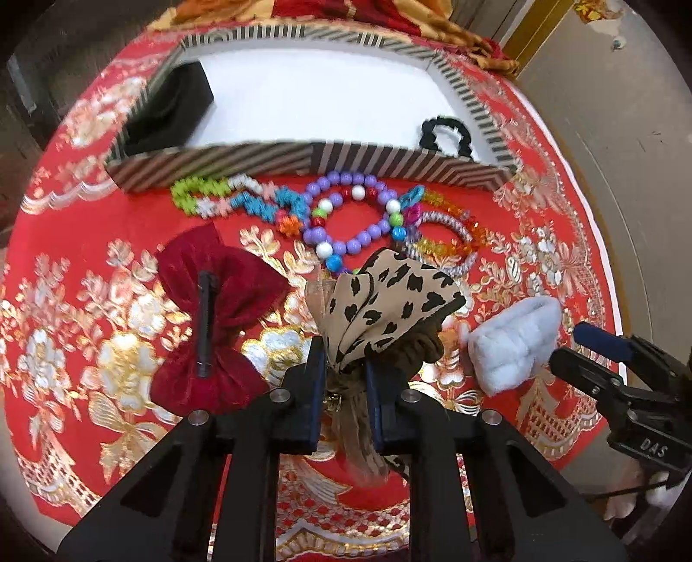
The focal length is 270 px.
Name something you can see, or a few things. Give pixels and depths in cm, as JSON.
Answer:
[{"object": "black scrunchie", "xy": [446, 134], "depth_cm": 22.9}, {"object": "striped box", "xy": [302, 160], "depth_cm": 15.9}, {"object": "leopard-print bow scrunchie", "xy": [389, 302], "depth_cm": 9.7}, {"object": "dark red velvet bow clip", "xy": [217, 319], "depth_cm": 12.6}]

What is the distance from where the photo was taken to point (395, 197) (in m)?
0.180

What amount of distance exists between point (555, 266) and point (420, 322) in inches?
9.18

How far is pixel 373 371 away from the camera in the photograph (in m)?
0.091

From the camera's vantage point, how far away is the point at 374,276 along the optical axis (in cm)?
10.4

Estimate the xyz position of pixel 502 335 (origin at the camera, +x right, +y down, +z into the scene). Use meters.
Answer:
(0.100, 0.033, 0.143)

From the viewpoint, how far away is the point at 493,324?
0.156m

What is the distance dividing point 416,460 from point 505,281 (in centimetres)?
18.6

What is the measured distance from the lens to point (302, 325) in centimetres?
15.0

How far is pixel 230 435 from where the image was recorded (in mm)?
62

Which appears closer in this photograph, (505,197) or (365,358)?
(365,358)

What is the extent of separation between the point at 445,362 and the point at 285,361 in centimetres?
10.2

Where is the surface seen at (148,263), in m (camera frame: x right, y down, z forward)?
(-0.125, -0.013, 0.138)

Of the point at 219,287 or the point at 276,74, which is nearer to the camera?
the point at 219,287

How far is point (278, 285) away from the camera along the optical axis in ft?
0.487

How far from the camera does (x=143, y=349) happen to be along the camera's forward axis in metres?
0.124

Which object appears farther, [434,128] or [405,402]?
[434,128]

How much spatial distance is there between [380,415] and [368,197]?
0.482 feet
